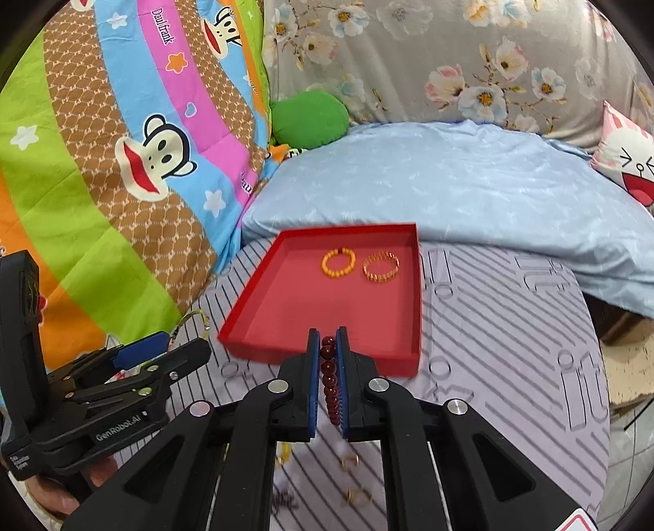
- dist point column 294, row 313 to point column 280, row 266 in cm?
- 11.7 centimetres
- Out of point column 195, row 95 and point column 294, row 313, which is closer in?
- point column 294, row 313
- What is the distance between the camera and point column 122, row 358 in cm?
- 14.1 centimetres
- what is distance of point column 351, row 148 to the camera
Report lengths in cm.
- 81.8 centimetres
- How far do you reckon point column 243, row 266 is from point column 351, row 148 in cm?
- 60.4 centimetres
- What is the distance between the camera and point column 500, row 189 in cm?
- 43.8 centimetres
